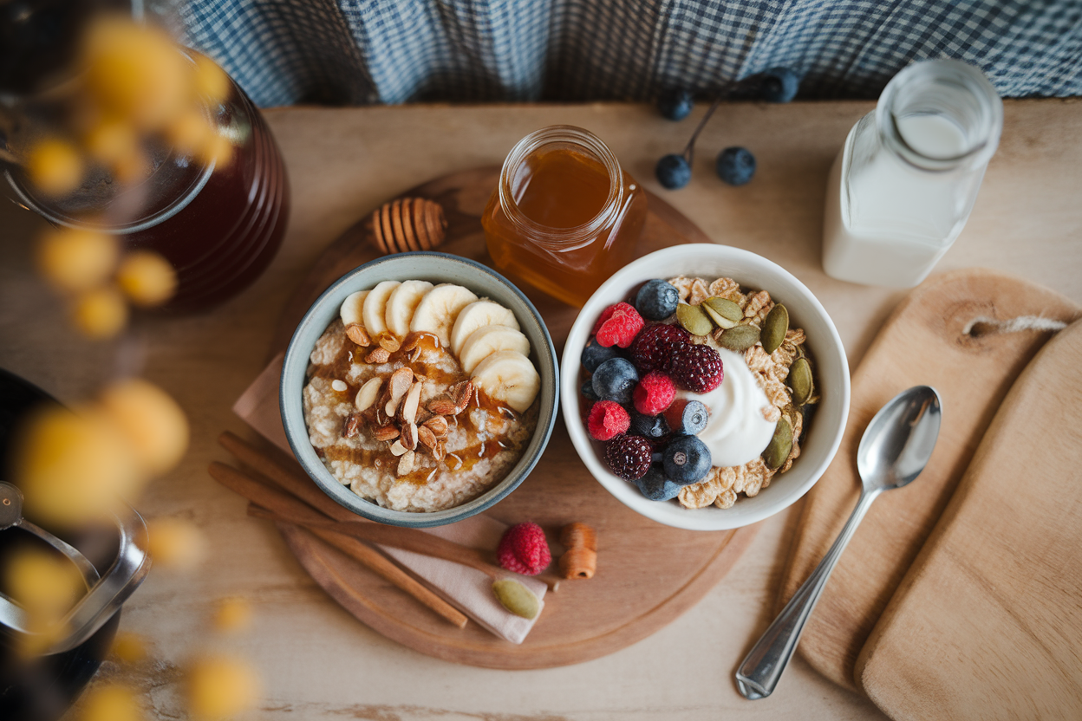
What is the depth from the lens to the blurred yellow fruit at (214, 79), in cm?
40.2
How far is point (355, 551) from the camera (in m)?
0.453
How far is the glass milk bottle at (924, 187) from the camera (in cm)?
39.5
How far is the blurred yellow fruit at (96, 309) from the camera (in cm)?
48.2
